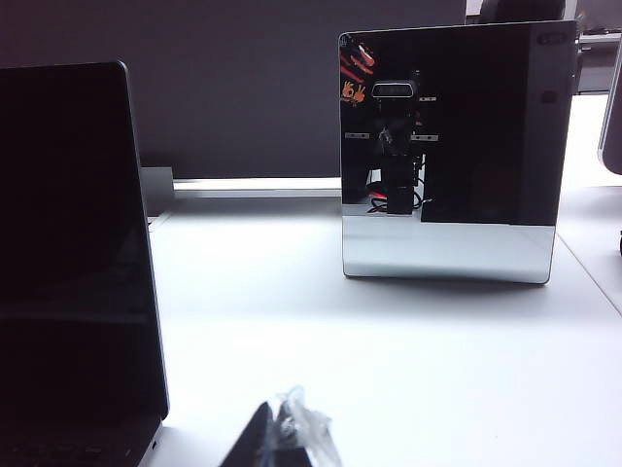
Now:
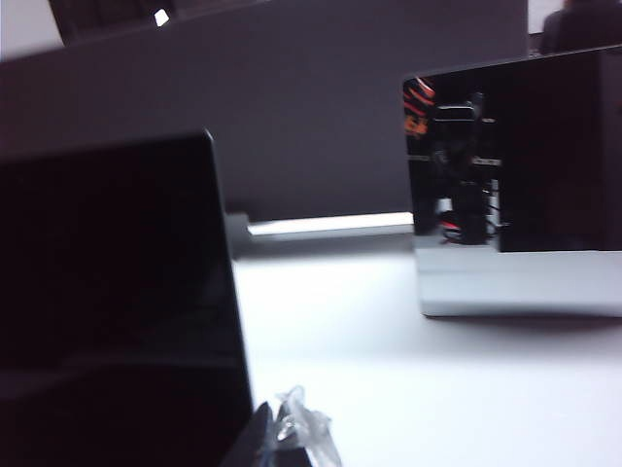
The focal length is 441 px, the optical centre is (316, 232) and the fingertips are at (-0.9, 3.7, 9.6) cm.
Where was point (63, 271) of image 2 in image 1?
out of view
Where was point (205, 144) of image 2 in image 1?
[119, 75]
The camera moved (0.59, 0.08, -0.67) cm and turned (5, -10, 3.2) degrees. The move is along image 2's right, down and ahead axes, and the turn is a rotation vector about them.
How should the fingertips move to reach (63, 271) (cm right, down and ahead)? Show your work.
In image 1: out of view, so can't triangulate
Depth by eye ≈ 25.5 cm
Right of the camera = (x - centre x) · depth / focal length = (63 - 316) · 25.5 / 441 = -14.6 cm
Down from the camera = (y - centre y) · depth / focal length = (271 - 232) · 25.5 / 441 = 2.3 cm
From the fingertips = (right, down, depth) - fingertips = (-14.6, 2.3, 25.5) - (-0.9, 3.7, 9.6) = (-13.7, -1.4, 15.9) cm
If I closed now, would that point be between the fingertips? no
